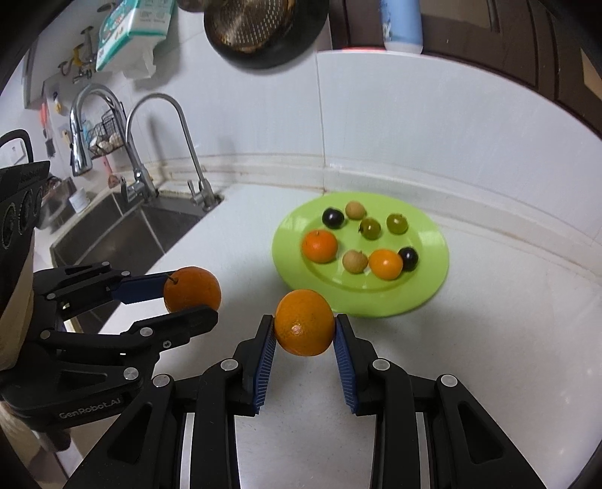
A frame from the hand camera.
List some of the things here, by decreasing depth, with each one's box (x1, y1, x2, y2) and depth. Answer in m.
- chrome faucet: [124, 93, 219, 211]; 0.415 m
- stainless steel sink: [50, 194, 207, 333]; 0.405 m
- dark purple grape: [322, 208, 345, 229]; 0.301 m
- green grape: [386, 214, 409, 235]; 0.283 m
- green grape: [359, 218, 381, 240]; 0.281 m
- dark purple grape: [398, 247, 419, 272]; 0.233 m
- green plate: [272, 192, 449, 317]; 0.228 m

